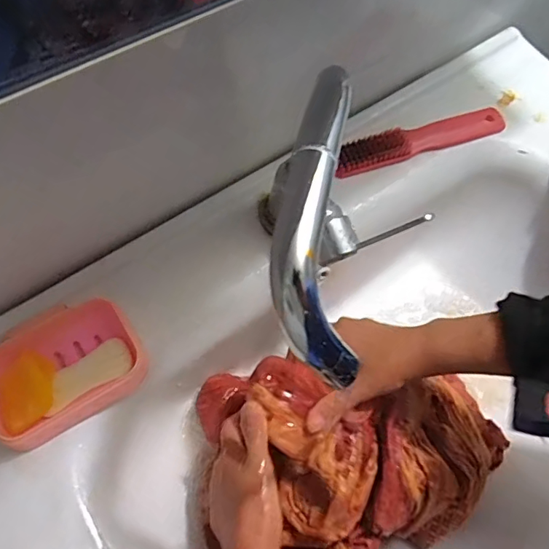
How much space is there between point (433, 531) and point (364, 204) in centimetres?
31.8

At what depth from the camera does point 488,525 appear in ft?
1.47

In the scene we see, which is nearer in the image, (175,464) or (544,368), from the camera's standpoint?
(544,368)

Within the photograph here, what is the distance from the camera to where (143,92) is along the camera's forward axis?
0.52 metres

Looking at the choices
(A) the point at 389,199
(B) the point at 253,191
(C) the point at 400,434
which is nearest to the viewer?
(C) the point at 400,434

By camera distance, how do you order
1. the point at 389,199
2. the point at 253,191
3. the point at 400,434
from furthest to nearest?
1. the point at 389,199
2. the point at 253,191
3. the point at 400,434

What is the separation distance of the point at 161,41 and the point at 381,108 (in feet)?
0.81

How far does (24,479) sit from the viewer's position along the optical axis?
0.39m

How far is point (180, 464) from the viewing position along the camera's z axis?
0.48 metres

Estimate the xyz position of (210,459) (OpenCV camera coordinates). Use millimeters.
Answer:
(-62, 177, 488)

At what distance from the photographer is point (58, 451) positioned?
1.302ft

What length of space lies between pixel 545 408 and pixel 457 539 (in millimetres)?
170

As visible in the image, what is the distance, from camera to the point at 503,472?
46.9 centimetres

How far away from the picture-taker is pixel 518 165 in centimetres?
56.9

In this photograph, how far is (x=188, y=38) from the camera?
1.631ft

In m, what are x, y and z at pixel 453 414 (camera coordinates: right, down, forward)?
(0.167, 0.131, 0.491)

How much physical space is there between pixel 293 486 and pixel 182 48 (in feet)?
1.42

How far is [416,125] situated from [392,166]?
0.06 metres

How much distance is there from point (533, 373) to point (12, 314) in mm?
414

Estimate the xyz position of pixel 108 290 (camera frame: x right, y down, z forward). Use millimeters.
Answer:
(-149, 14, 440)

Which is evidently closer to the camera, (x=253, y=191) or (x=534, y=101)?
(x=253, y=191)

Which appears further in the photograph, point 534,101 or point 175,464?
point 534,101

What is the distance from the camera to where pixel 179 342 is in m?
0.46
